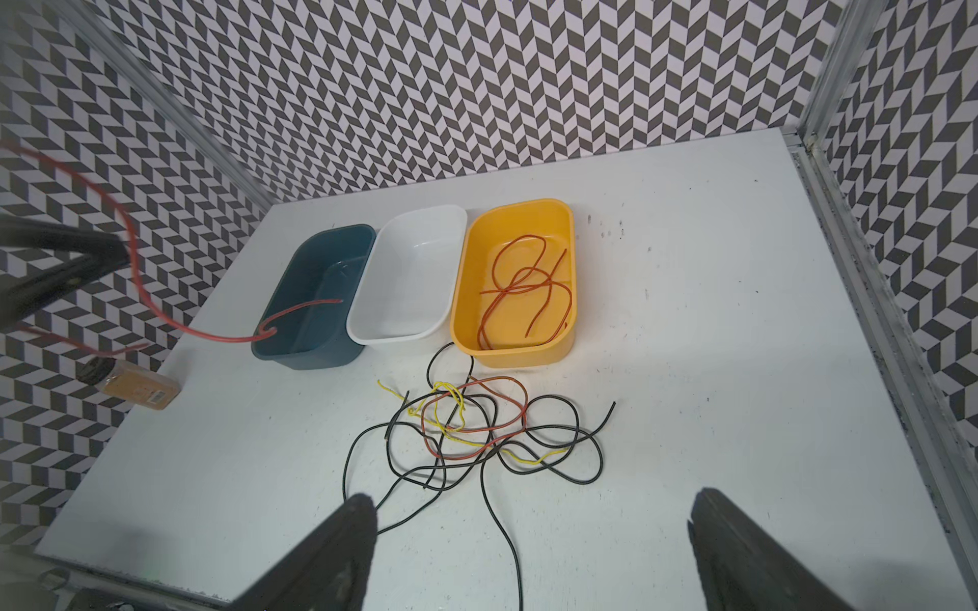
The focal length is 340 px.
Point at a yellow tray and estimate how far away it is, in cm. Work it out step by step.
Location: (541, 217)
Opposite edges: (456, 283), (575, 283)
Size in the image = 575 − 456 = 119 px
Physical size ≈ 17.8 cm
Distance from the camera = focal length × physical size / size in the image = 340 × 17.8 / 119 = 50.9 cm
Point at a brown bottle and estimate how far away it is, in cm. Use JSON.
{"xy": [120, 378], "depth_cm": 54.3}
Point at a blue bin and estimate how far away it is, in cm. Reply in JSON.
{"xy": [321, 349], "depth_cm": 49.6}
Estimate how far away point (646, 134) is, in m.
0.603
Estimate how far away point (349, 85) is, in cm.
62.6
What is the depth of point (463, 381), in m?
0.481
